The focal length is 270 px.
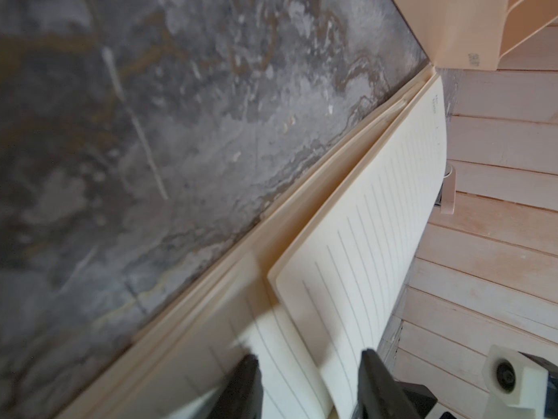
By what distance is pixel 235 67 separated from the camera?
0.216 ft

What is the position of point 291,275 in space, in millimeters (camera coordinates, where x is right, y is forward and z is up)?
(5, 90, -21)

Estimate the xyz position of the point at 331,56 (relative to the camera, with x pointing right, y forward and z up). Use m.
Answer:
(0.019, 0.096, 0.052)

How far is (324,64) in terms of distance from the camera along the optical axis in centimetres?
9.4

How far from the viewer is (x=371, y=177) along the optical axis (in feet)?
0.423

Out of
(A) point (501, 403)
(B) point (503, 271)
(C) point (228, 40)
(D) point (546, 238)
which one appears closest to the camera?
(C) point (228, 40)

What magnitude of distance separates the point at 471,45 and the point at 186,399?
0.196 m

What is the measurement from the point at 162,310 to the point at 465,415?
0.727 m

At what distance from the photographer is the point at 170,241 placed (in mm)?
65

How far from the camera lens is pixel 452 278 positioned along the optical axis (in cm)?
48.7

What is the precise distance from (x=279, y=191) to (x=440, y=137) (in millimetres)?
208

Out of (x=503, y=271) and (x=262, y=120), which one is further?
(x=503, y=271)

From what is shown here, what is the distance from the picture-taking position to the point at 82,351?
0.183ft

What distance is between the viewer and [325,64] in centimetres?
9.4

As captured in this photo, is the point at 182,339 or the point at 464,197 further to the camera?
the point at 464,197

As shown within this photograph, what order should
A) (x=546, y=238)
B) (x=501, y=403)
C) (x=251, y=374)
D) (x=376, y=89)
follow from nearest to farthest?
(x=251, y=374) → (x=376, y=89) → (x=501, y=403) → (x=546, y=238)

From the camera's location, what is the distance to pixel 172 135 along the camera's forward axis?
0.059 metres

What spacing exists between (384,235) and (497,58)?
0.119 metres

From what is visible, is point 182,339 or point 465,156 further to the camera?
point 465,156

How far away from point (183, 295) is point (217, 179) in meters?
0.028

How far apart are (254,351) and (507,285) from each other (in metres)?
0.539

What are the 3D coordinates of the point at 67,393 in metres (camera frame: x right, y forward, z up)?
(-0.039, 0.056, -0.032)

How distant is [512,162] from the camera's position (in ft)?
1.294
